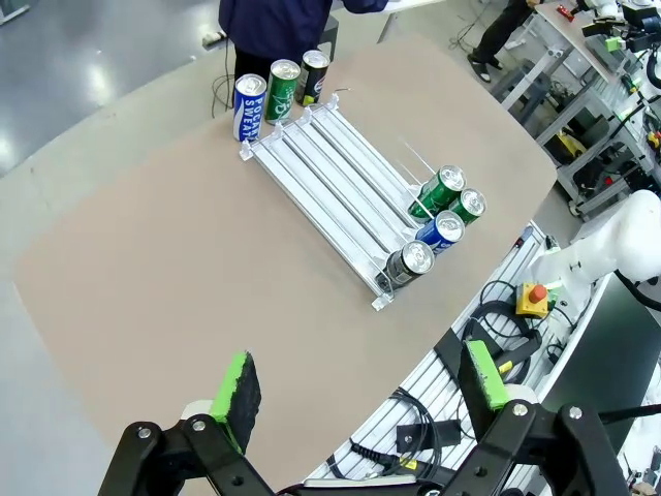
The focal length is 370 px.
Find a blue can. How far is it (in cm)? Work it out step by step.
Location: (441, 231)
Endpoints: (428, 243), (460, 217)
Size in pixels = sqrt((460 - 428)^2 + (243 - 217)^2) = 41 px
Physical size: about 6.5 cm
Distance = focal length * physical size / size in pixels = 370 * 6.5 / 41 = 58.7 cm
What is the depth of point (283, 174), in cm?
66.9
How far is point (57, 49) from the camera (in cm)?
165.3
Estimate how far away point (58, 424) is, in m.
1.082
